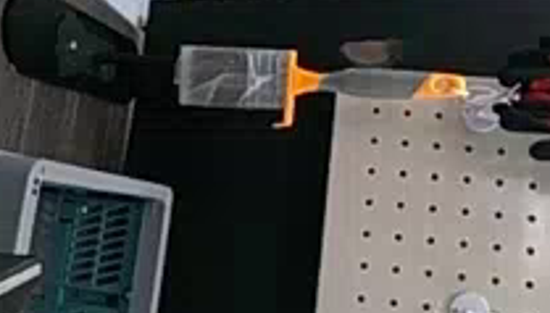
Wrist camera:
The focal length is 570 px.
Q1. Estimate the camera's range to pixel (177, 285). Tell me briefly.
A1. About 64.2 centimetres from the camera.

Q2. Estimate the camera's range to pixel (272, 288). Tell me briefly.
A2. About 61.3 centimetres from the camera.

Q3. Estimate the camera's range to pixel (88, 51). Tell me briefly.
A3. About 56.0 centimetres from the camera.

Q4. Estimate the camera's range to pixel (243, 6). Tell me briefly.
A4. About 69.5 centimetres from the camera.

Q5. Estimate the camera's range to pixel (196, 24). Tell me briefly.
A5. About 70.8 centimetres from the camera.

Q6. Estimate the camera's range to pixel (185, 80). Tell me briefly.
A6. About 47.3 centimetres from the camera.

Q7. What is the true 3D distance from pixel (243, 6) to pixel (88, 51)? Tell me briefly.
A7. Close to 21.5 centimetres.

